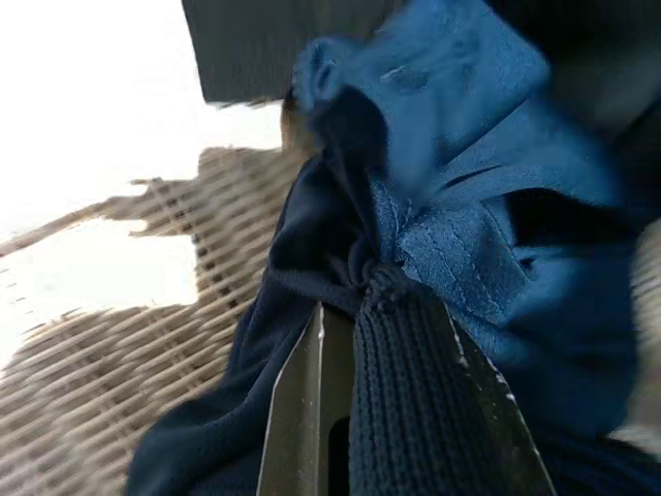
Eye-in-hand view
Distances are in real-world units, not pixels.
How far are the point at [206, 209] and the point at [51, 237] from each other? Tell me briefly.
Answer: 4.8 cm
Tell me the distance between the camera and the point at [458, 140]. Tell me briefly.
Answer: About 10.1 cm from the camera.
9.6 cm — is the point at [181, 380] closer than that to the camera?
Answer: no
